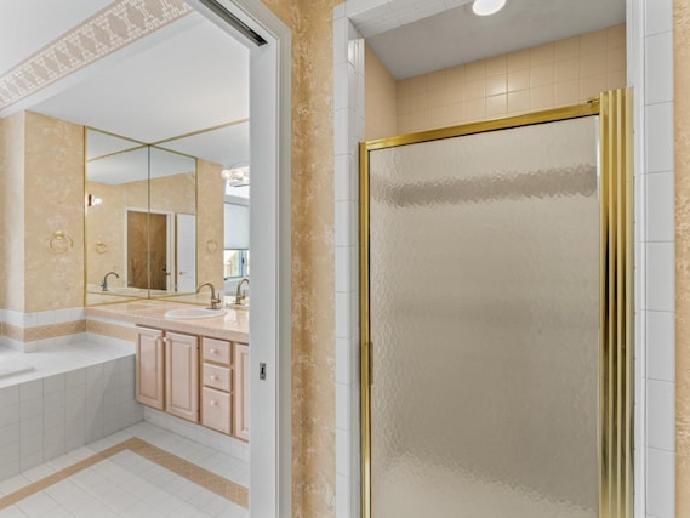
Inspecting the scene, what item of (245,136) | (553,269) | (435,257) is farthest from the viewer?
(245,136)

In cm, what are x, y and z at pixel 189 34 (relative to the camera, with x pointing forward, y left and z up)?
(181, 81, 117)

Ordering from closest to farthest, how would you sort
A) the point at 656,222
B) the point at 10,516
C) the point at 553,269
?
the point at 656,222
the point at 553,269
the point at 10,516

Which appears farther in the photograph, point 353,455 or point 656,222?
point 353,455

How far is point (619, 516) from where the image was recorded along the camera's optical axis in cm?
84

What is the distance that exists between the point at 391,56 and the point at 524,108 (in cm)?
89

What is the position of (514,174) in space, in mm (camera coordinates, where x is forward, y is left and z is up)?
(982, -499, 249)

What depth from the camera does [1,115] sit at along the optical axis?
2.93 metres

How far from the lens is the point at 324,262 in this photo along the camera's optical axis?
1.23 metres

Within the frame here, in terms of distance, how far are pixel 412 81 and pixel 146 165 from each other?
251 centimetres

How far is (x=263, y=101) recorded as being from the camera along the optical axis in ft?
3.90

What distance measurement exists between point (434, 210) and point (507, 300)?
0.36 m

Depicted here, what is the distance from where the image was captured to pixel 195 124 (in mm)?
2836

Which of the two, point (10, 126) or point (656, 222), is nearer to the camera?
point (656, 222)

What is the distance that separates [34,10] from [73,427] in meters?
2.55

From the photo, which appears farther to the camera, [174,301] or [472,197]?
[174,301]

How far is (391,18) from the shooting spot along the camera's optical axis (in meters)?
1.16

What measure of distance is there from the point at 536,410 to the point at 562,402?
0.07 meters

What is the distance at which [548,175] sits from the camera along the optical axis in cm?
94

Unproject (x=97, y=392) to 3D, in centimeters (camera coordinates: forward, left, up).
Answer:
(252, 177, -96)

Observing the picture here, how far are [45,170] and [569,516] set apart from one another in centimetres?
395

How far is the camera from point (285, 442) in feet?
3.93

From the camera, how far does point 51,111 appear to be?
2.83 meters
